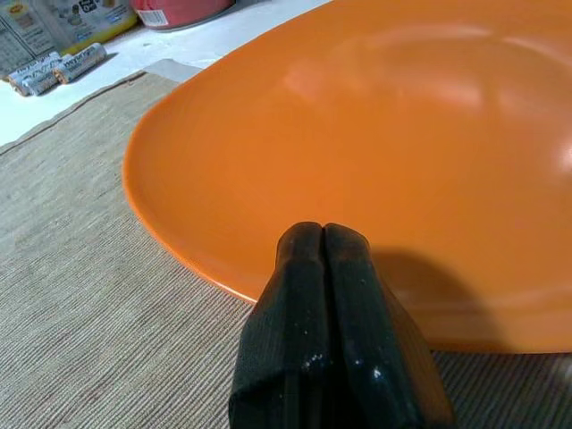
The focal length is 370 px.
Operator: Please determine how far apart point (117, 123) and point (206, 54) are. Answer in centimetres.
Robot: Roughly 9.7 centimetres in a straight line.
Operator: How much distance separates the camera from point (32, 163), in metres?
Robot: Looks like 0.220 metres.
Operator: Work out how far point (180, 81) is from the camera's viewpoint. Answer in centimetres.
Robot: Looks like 24.7 centimetres.
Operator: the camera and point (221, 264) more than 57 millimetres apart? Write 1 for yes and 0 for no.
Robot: 1
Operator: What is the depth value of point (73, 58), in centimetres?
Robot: Looks like 30.3 centimetres.
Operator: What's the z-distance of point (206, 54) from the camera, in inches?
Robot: Roughly 11.0 inches.
